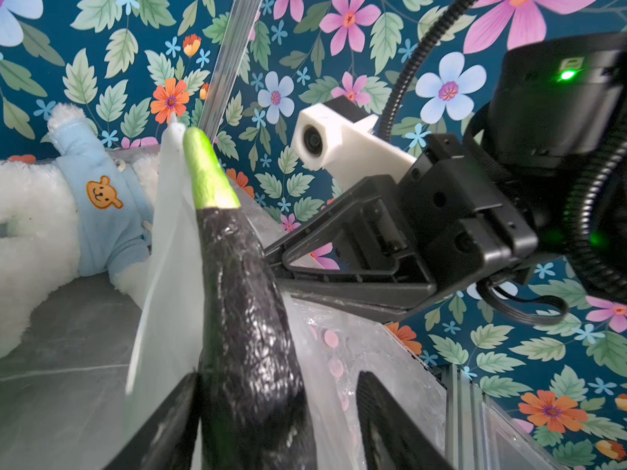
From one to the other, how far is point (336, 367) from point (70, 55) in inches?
21.64

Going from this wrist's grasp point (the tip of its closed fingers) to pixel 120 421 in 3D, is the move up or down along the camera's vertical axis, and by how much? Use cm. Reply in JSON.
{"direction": "down", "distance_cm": 11.2}

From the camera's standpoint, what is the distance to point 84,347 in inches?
9.45

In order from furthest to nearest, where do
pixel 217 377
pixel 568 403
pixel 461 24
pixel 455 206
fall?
pixel 568 403
pixel 461 24
pixel 455 206
pixel 217 377

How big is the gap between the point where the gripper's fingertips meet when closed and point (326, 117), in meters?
0.143

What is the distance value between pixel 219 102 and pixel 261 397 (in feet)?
2.028

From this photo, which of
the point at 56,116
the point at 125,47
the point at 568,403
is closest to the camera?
the point at 56,116

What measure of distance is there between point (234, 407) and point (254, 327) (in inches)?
0.77

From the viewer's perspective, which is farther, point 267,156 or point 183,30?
point 267,156

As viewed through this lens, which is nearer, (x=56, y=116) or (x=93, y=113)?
(x=56, y=116)

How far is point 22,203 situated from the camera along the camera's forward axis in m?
0.214

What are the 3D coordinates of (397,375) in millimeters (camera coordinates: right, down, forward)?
(142, 230, 475)

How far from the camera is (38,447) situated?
0.185 meters

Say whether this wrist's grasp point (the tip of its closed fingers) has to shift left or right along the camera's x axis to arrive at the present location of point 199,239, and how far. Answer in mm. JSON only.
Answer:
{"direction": "left", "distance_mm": 30}

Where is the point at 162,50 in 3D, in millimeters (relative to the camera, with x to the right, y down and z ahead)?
(-248, -282, 405)

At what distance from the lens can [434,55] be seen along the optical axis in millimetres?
418

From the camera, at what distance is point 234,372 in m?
0.070

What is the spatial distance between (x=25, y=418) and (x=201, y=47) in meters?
0.538

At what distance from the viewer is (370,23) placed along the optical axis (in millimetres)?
430

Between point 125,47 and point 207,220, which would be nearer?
point 207,220

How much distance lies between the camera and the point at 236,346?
0.072 metres

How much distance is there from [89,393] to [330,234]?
27.0cm

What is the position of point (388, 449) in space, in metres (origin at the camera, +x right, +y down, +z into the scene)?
(0.019, 0.053, 0.071)

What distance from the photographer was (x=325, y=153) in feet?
0.568

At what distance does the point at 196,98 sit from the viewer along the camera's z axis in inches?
20.81

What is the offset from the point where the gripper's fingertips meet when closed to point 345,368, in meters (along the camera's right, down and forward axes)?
(0.058, 0.145, 0.325)

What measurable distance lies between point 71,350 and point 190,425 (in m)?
0.259
